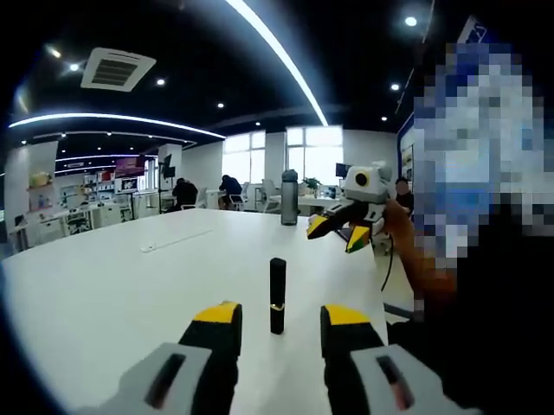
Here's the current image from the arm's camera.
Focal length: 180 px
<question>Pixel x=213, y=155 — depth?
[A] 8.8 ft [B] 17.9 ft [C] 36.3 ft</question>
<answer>B</answer>
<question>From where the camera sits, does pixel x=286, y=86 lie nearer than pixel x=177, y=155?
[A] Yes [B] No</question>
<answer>A</answer>
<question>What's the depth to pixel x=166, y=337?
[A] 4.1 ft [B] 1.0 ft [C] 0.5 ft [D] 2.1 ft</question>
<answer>C</answer>
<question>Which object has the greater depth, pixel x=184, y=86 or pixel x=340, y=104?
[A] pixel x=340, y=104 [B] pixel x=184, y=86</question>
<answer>A</answer>
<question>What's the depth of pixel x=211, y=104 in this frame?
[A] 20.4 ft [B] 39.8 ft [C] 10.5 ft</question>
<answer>C</answer>
